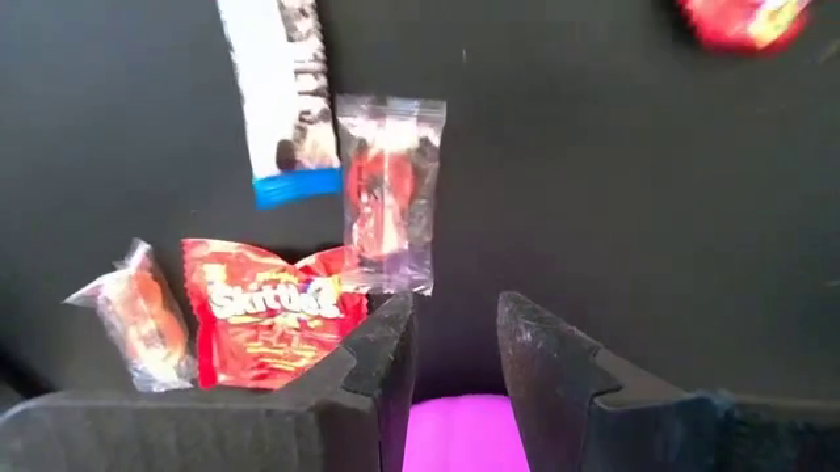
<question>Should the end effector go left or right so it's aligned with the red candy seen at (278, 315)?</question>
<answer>I'm going with left.</answer>
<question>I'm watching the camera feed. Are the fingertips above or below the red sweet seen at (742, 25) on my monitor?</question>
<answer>The fingertips appear below the red sweet seen at (742, 25) in the image.</answer>
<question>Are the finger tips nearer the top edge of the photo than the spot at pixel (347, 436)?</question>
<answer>Yes.</answer>
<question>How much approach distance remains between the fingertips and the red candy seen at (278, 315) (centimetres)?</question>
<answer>6.9 cm from the fingertips.</answer>
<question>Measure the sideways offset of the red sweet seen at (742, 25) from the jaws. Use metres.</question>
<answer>Close to 0.088 m to the right.</answer>
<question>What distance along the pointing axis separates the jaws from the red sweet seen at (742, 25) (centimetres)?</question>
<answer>The red sweet seen at (742, 25): 4.8 cm.</answer>
